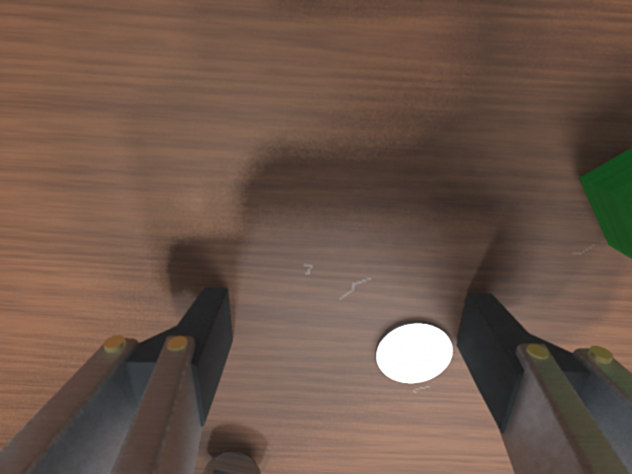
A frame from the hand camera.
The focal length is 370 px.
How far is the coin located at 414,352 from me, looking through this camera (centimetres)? Close to 12.5 centimetres.
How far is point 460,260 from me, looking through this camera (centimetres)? Close to 11.3 centimetres.
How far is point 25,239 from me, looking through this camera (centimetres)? Close to 11.1 centimetres.
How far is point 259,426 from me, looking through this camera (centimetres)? Close to 14.3 centimetres.
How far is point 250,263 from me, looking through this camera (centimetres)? Close to 11.4 centimetres.
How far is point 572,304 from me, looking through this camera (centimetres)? Close to 11.9 centimetres.
